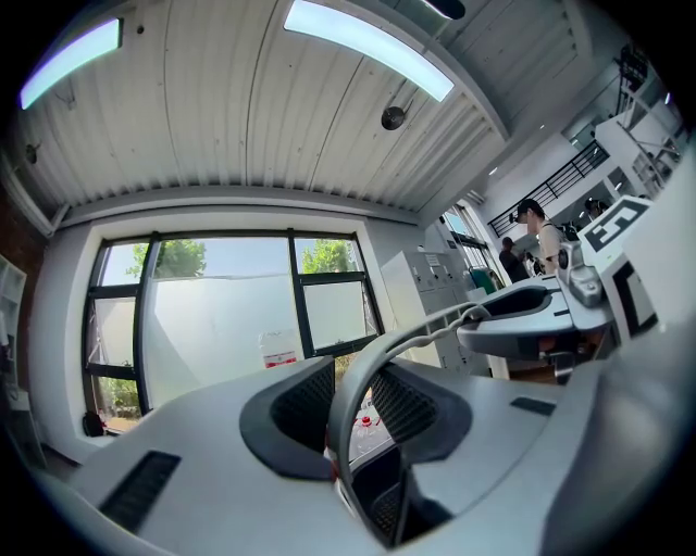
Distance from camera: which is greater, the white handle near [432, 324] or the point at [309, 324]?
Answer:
the point at [309, 324]
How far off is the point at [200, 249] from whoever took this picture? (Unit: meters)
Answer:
around 1.463 m
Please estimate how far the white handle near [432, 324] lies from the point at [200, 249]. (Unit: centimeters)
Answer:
around 221.7 cm
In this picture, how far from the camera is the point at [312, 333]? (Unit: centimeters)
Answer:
around 161.3 cm
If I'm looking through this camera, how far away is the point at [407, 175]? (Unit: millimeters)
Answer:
around 1926 mm
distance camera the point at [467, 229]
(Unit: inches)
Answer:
around 190.1 in
